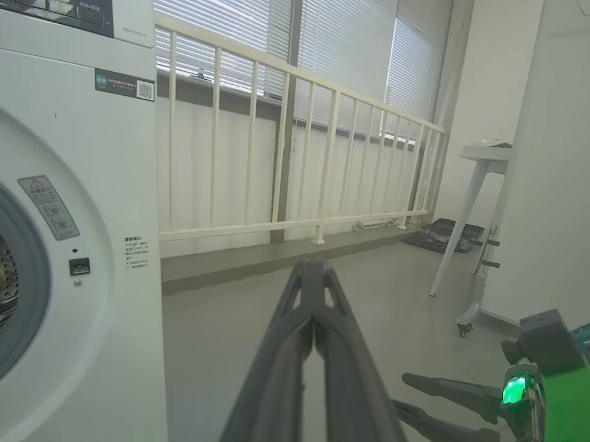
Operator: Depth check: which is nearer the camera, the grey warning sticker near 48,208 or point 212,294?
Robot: The grey warning sticker near 48,208
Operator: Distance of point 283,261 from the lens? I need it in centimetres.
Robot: 160.5 centimetres
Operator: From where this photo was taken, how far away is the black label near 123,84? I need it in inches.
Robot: 14.3 inches
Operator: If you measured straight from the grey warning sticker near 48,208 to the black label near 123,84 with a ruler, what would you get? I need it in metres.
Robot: 0.165 metres
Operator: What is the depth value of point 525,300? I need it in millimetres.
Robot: 1137 millimetres
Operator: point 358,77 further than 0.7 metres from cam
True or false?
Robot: True
